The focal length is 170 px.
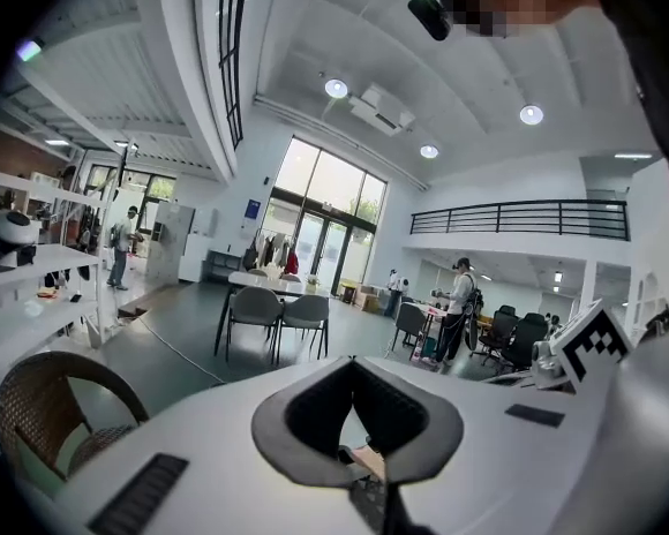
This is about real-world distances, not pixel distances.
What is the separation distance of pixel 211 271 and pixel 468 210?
6645 millimetres

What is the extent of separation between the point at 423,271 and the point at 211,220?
664.2 cm

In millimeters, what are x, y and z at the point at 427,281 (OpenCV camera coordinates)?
(3477, 544, 6009)

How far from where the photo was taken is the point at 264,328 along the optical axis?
230.7 centimetres

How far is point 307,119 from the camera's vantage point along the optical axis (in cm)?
377.7

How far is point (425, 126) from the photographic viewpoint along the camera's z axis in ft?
12.454

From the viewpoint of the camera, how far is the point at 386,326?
11.648ft

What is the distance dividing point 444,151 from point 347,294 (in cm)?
555.9

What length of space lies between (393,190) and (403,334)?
14.806ft

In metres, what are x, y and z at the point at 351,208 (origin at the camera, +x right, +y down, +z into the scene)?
(0.491, -1.809, 5.128)

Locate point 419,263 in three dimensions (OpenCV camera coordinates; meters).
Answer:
(3.071, -0.152, 5.900)

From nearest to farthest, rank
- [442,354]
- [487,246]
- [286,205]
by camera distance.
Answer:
[442,354] < [487,246] < [286,205]

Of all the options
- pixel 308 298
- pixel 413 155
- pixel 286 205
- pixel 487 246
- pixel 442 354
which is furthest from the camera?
pixel 413 155

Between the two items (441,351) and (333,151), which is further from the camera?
(333,151)

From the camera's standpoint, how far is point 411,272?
578.7 centimetres

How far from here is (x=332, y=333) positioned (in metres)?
2.692

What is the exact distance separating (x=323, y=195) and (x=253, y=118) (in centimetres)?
294.1

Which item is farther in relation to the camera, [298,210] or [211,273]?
[298,210]

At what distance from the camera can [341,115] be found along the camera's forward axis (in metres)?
4.132

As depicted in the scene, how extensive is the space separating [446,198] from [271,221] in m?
5.103

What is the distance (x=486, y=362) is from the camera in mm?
2227

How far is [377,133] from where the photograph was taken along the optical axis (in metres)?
4.552

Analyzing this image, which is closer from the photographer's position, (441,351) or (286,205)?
(441,351)
